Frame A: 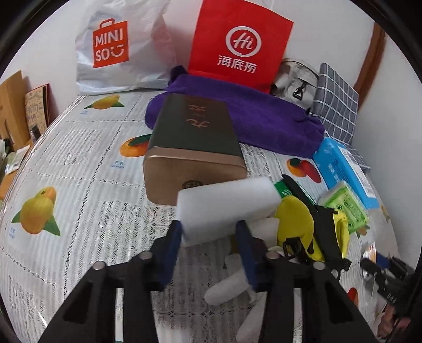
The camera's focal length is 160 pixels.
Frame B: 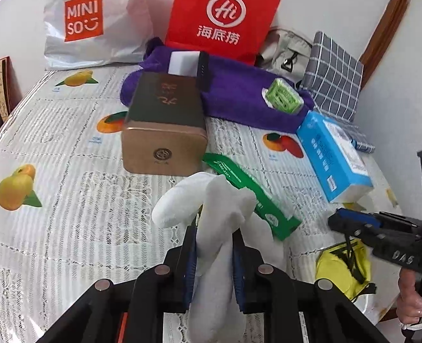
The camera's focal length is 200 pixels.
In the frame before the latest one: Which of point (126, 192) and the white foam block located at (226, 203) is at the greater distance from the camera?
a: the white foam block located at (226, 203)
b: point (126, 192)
b
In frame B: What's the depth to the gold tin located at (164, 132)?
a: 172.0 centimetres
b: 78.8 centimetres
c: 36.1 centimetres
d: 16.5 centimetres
d
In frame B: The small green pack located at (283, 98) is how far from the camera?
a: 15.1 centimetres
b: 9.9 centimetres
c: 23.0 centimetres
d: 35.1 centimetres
d
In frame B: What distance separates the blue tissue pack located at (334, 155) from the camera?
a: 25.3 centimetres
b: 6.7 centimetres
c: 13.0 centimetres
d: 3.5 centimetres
a
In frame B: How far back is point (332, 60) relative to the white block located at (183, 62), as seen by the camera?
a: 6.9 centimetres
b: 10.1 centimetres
a
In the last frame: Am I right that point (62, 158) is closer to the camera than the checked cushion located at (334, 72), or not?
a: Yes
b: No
a
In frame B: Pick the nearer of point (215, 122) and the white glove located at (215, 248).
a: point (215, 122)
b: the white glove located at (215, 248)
b
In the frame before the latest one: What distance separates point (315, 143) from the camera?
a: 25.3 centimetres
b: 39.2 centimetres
a
